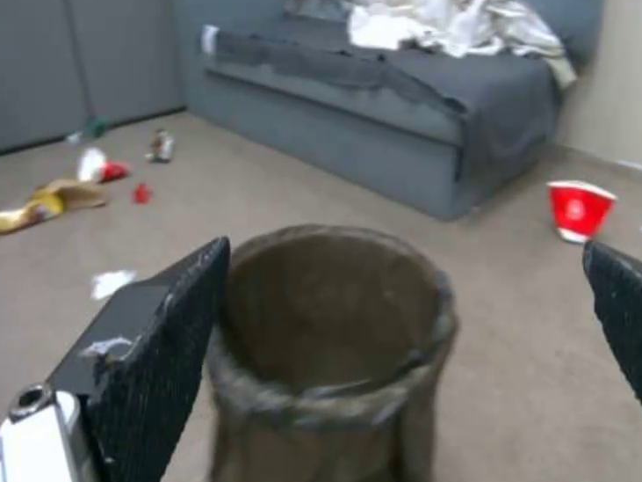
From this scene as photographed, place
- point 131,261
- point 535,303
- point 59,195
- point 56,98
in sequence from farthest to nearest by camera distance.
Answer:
point 56,98 → point 59,195 → point 131,261 → point 535,303

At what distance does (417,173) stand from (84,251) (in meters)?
0.836

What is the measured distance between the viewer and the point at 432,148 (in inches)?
42.42

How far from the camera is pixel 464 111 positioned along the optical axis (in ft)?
3.174

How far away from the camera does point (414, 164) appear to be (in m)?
1.136

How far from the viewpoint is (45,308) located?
2.923 ft

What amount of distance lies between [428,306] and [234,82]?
1376 millimetres

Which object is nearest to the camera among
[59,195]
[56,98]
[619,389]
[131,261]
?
[619,389]

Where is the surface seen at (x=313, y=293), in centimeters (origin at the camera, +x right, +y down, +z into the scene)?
(-0.7, 4.8, 51.9)

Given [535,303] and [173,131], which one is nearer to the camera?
[535,303]

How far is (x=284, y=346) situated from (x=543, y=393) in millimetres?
426

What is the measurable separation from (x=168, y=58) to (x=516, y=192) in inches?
57.74

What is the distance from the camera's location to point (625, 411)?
24.24 inches

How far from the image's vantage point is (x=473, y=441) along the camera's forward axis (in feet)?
1.932

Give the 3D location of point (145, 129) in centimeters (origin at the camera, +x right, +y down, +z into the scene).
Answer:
(-70.4, -33.3, 179.9)

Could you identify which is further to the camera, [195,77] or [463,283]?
[195,77]

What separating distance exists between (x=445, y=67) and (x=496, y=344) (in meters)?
0.619

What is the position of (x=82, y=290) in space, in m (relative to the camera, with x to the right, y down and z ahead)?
(-0.496, 0.080, 0.937)

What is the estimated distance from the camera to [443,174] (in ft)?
3.533

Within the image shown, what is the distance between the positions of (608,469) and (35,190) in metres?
1.536

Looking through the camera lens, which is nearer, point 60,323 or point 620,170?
point 60,323

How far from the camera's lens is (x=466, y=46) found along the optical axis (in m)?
1.281

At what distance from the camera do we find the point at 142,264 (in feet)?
3.326
